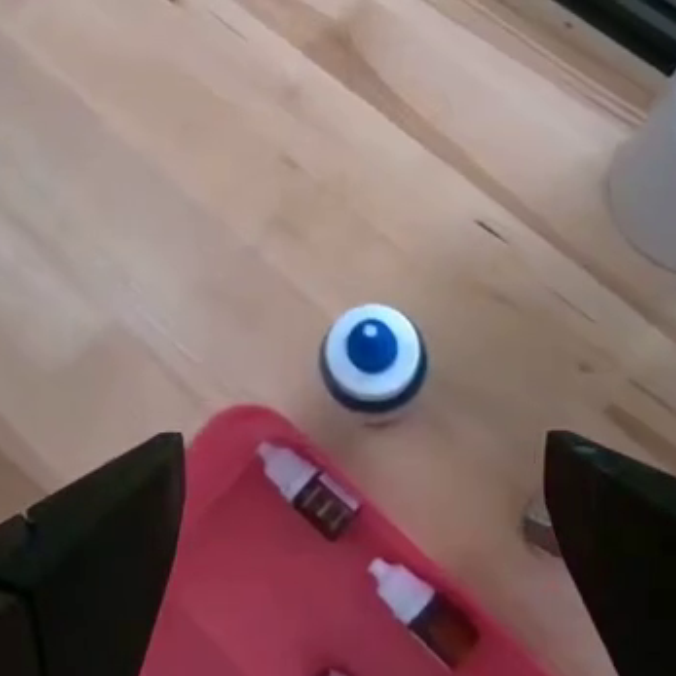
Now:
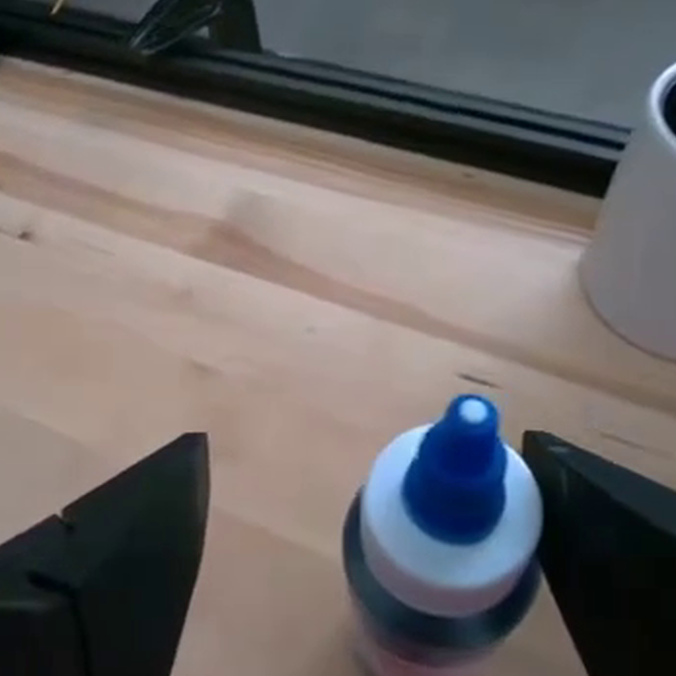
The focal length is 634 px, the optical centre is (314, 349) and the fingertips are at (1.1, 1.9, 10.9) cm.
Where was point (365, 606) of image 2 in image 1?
[326, 383]
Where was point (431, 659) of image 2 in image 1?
[361, 410]
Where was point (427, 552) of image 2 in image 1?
[353, 374]
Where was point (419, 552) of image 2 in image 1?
[349, 374]
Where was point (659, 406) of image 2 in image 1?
[612, 287]
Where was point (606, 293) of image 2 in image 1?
[618, 188]
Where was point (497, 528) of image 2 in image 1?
[389, 370]
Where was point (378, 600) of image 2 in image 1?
[332, 385]
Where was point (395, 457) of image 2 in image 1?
[342, 328]
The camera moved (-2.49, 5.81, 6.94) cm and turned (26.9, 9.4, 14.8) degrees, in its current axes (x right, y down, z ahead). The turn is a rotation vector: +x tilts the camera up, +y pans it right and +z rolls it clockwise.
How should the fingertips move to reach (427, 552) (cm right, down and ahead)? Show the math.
In image 1: (353, 374)
Lens distortion: small
Without the rotation = (353, 374) rotated by (-26.9, -9.4, -14.8) degrees = (295, 702)
Disparity in y = 702 - 552 = 150 px
Pixels from centre = 702 - 349 = 353 px
Depth = (focal length · move down - pixels from centre · move ahead) / disparity = (634 · 5.81 - 353 · 6.94) / 150 = (3683.54 - 2449.82) / 150 = 1233.72 / 150 = 8.2 cm
Right of the camera = (x - centre x) · depth / focal length = (427 - 314) · 8.2 / 634 = 1.5 cm
Down from the camera = (y - centre y) · depth / focal length = (552 - 349) · 8.2 / 634 = 2.6 cm
Offset = (right, down, depth) - fingertips = (1.5, 2.6, 8.2) - (1.1, 1.9, 10.9) = (0.4, 0.7, -2.7) cm
If I closed now, would that point be between the fingertips? maybe
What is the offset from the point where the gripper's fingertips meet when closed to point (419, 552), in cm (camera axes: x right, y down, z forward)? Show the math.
In image 1: (349, 374)
Lens distortion: small
Without the rotation = (349, 374) rotated by (-26.9, -9.4, -14.8) degrees = (290, 703)
Disparity in y = 703 - 552 = 151 px
Pixels from centre = 703 - 349 = 354 px
Depth = (focal length · move down - pixels from centre · move ahead) / disparity = (634 · 5.81 - 354 · 6.94) / 151 = (3683.54 - 2456.76) / 151 = 1226.78 / 151 = 8.1 cm
Right of the camera = (x - centre x) · depth / focal length = (419 - 314) · 8.1 / 634 = 1.3 cm
Down from the camera = (y - centre y) · depth / focal length = (552 - 349) · 8.1 / 634 = 2.6 cm
Offset = (right, down, depth) - fingertips = (1.3, 2.6, 8.1) - (1.1, 1.9, 10.9) = (0.2, 0.7, -2.8) cm
If I closed now, would that point be between the fingertips? maybe
